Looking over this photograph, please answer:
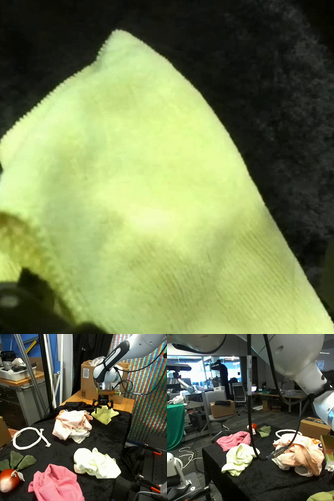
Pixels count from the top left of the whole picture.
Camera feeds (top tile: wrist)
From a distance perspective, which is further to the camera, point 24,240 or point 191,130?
point 191,130

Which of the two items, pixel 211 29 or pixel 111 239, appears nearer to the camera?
pixel 111 239

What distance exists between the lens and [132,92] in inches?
6.76

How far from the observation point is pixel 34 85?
197 mm

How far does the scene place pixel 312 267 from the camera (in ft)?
0.718

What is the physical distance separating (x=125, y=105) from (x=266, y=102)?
0.071 metres

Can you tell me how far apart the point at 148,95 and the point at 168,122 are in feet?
0.038

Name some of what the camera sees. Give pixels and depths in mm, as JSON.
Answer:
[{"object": "folded towel", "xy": [150, 185], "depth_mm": 167}]

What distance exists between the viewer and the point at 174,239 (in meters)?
0.165

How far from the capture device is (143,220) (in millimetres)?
162

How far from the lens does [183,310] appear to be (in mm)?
167

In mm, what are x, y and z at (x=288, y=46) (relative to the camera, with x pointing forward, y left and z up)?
(217, -49, 49)

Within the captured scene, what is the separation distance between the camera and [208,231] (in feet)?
0.572

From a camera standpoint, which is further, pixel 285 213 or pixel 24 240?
pixel 285 213

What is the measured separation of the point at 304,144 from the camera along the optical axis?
21.8 cm

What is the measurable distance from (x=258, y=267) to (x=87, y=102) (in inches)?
3.47

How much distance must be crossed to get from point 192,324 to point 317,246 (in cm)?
7.5

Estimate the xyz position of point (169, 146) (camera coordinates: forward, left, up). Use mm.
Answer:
(174, 0, 7)
